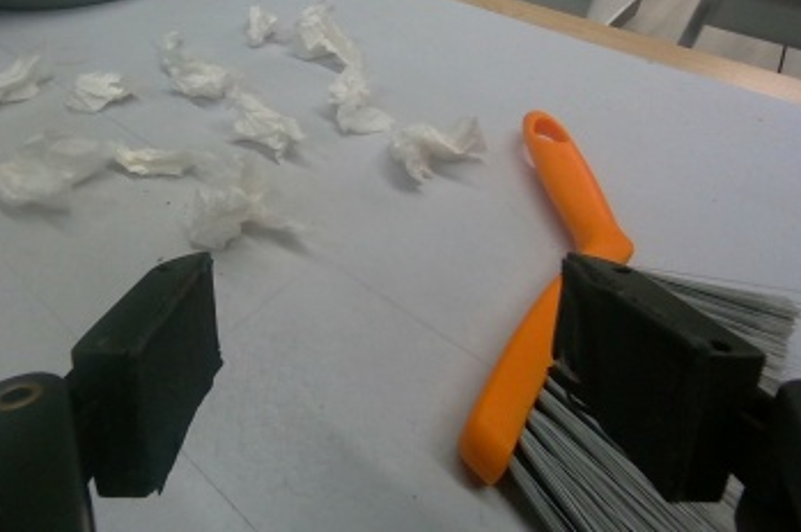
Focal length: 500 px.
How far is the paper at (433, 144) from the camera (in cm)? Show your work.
Physical size ≈ 4.3 cm
Opposite edges: (400, 161), (475, 123)
Size in the image = √((475 - 400)² + (161 - 123)²) = 84 px
Depth = focal length × physical size / size in the image = 500 × 4.3 / 84 = 25.6 cm
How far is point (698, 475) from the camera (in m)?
0.07
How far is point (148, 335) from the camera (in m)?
0.07
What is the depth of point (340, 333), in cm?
19.0
